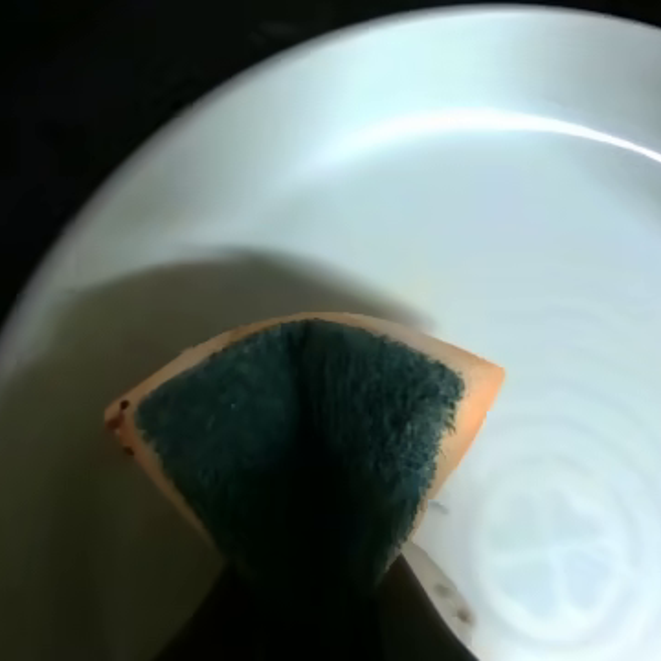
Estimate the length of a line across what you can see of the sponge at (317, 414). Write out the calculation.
Real size ~ 3.4 cm
Endpoints: (242, 329), (414, 523)
Size in the image = sqrt((414 - 242)**2 + (523 - 329)**2) = 259 px
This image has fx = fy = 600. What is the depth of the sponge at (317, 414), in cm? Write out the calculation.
Depth = focal length * real size / size in the image = 600 * 3.4 / 259 = 7.9 cm
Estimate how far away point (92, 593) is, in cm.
9.4
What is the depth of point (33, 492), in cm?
9.5
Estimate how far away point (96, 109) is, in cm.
11.0
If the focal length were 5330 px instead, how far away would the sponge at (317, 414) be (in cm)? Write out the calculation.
Depth = focal length * real size / size in the image = 5330 * 3.4 / 259 = 70.0 cm
